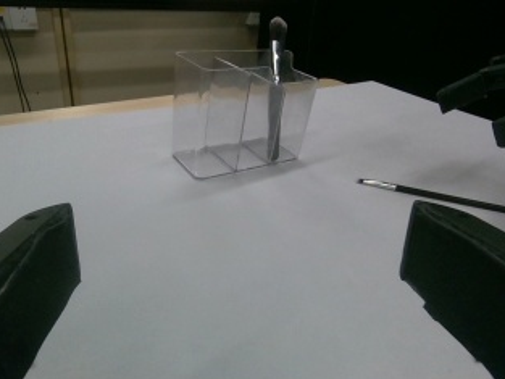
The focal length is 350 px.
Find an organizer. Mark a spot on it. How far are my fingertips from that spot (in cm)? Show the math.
Where the fingertips would meet: at (235, 216), depth ≈ 11.4 cm
Organizer: at (237, 121), depth ≈ 30.7 cm
Ahead = object depth − fingertip depth = 30.7 − 11.4 = 19.3 cm
Right of the fingertips ≈ 1.9 cm
Down from the fingertips ≈ -7.0 cm
Distance = √(ahead² + right² + down²) = √(19.3² + 1.9² + (-7.0)²) = 20.6 cm
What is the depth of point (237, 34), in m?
1.743
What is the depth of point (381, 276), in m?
0.240
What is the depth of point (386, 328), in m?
0.204
